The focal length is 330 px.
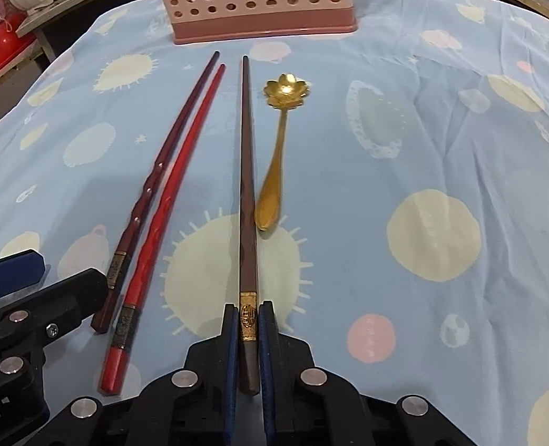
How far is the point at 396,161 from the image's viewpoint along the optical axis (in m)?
0.165

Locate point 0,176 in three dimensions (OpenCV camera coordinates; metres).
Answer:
(-0.237, -0.044, 0.209)

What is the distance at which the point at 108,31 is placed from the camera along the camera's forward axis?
1.113ft

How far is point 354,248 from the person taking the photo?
0.140 metres

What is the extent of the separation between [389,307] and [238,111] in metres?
0.151

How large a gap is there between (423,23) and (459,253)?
0.262m

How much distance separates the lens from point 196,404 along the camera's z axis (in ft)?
0.219

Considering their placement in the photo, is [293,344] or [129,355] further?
[129,355]

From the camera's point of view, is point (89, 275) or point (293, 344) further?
point (89, 275)

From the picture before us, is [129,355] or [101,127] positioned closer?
[129,355]

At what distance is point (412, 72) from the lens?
0.692 ft

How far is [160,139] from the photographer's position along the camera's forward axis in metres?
0.200

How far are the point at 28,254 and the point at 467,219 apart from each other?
0.224m

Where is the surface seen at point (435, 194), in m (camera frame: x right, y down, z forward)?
(0.081, -0.015, 0.150)

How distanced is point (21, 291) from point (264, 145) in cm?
16.4

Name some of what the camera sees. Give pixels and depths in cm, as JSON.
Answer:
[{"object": "gold flower spoon", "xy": [275, 165], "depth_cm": 17.2}, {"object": "brown chopstick", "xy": [247, 176], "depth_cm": 16.7}, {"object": "cloth", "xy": [486, 176], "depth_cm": 15.1}]

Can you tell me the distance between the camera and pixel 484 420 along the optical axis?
0.286ft

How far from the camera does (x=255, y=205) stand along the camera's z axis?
15.8 centimetres
